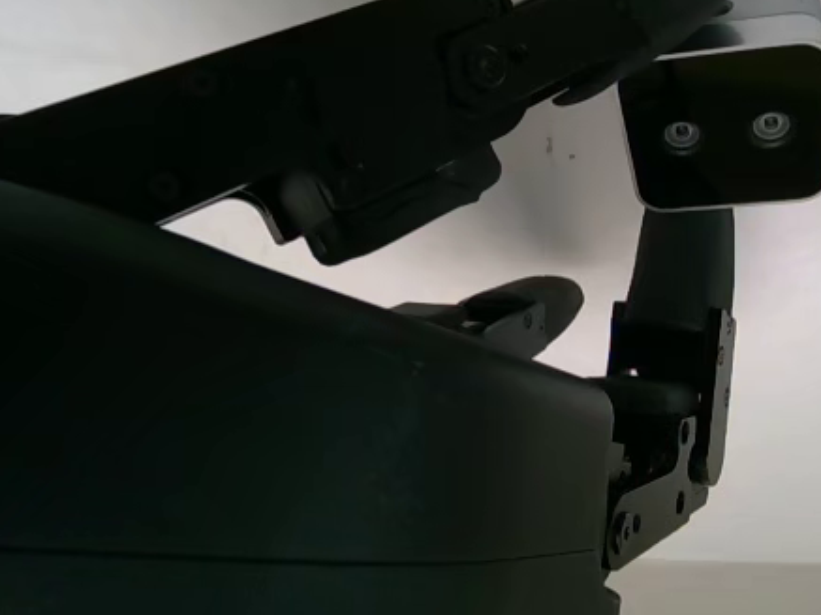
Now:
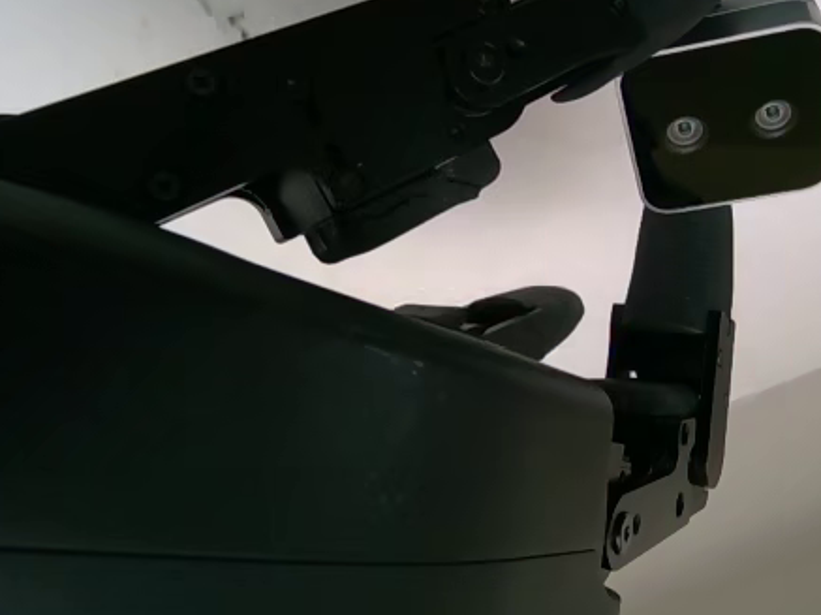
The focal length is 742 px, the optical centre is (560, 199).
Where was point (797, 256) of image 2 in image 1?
out of view
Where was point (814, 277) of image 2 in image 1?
out of view
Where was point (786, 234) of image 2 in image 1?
out of view
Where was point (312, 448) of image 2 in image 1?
on the gripper
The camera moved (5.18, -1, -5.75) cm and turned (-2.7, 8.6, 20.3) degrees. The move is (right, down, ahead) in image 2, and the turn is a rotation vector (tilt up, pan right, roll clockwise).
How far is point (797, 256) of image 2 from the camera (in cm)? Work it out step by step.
In image 1: out of view, so can't triangulate
Depth by eye ≈ 46.5 cm
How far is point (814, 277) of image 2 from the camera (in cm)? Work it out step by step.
In image 1: out of view, so can't triangulate
Depth by eye ≈ 50.2 cm
